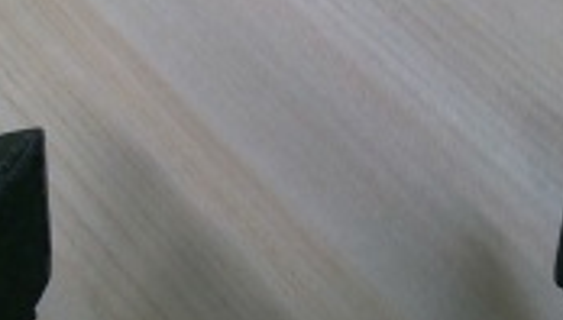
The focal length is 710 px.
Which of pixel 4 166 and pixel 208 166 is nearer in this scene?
pixel 4 166

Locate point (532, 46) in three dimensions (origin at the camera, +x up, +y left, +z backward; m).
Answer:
(0.021, -0.045, -0.130)

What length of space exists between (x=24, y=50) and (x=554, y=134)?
0.10 metres

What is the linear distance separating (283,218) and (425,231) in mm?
24

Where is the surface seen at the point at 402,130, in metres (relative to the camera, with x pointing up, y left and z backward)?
(0.005, -0.021, -0.126)

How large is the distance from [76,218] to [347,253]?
0.05 m

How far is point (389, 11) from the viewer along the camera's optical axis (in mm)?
131

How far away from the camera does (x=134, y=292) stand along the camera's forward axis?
11.9cm

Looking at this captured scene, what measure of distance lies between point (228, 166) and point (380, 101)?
29 mm

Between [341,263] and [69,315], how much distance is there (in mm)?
47

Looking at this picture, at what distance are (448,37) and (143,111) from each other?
2.25 inches

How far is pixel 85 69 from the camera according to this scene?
0.13 meters

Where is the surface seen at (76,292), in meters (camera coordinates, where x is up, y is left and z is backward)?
(-0.022, 0.035, -0.119)

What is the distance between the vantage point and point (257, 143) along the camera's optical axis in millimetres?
125

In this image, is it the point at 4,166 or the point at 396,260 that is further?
the point at 396,260

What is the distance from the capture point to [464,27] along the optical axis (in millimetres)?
130

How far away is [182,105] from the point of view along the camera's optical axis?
4.98 inches

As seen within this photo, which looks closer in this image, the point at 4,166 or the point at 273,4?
the point at 4,166

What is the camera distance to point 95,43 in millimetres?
129

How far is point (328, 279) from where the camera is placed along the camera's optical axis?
4.72 inches

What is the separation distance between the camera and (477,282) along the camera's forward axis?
0.12 meters
